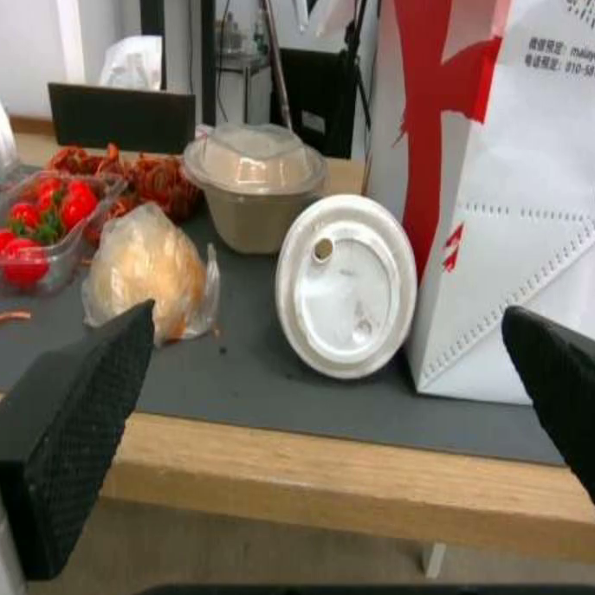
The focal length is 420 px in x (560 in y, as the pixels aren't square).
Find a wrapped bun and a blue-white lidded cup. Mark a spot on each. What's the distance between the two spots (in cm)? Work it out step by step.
Wrapped bun: pixel (149, 274), depth ≈ 30.8 cm
Blue-white lidded cup: pixel (346, 287), depth ≈ 27.0 cm
Gap in the image plane ≈ 14.0 cm
Depth gap = 30.8 − 27.0 = 3.8 cm
Distance = √(gap in the image plane² + depth gap²) = √(14.0² + 3.8²) = 14.5 cm
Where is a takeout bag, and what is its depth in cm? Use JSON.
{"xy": [559, 166], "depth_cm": 22.9}
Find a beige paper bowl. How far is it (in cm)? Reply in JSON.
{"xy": [255, 187], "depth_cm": 38.2}
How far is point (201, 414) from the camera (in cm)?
25.3
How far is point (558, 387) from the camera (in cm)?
9.7
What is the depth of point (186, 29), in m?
1.115
